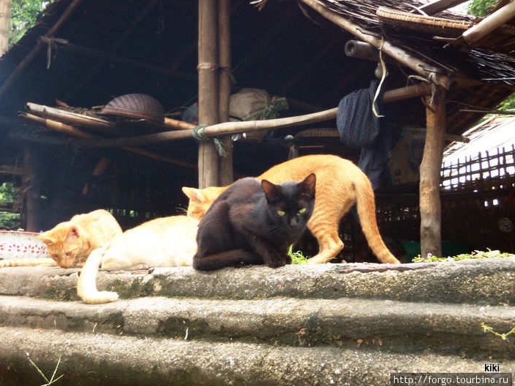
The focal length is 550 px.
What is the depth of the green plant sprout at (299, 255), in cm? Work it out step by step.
Opposite edges: (289, 257), (306, 257)
Physical span ≈ 12.5 cm
Span in pixels = 306 − 289 = 17 px
Depth = focal length × physical span ÷ span in pixels = 550 × 12.5 ÷ 17 = 404.4 cm
